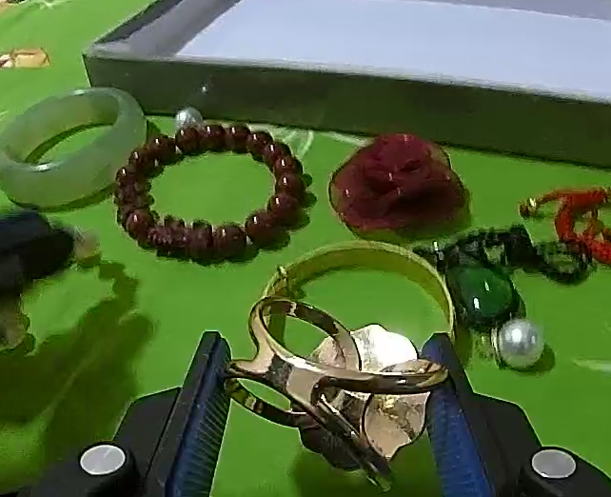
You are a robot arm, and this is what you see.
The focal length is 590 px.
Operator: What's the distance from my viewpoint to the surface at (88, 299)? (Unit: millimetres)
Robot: About 198 mm
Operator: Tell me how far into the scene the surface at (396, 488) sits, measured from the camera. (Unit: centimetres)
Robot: About 13.9 cm
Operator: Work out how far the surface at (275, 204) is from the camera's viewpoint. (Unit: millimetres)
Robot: About 212 mm
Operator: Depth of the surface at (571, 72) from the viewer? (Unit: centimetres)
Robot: About 27.4 cm
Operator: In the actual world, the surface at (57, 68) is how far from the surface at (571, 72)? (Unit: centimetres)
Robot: About 31.3 cm
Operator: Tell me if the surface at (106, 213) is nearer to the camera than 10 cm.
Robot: No
